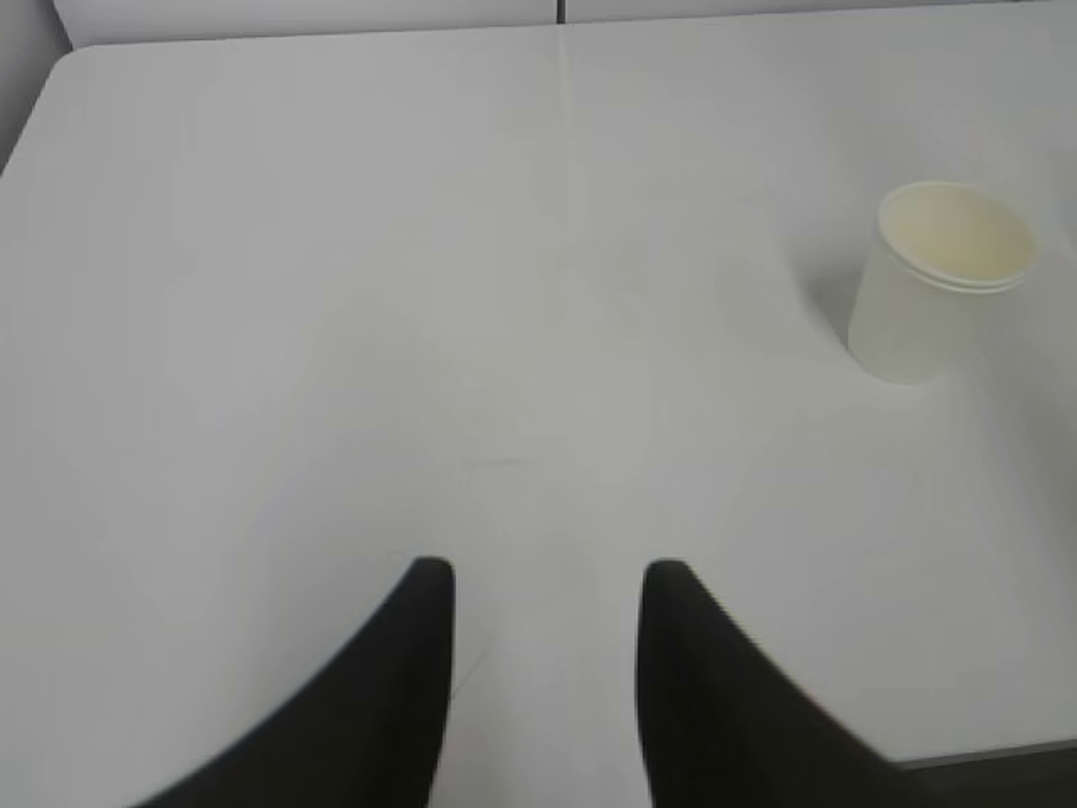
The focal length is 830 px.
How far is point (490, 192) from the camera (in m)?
0.53
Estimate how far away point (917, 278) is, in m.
0.38
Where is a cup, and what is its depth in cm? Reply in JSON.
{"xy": [948, 253], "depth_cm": 41.4}
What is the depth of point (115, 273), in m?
0.48
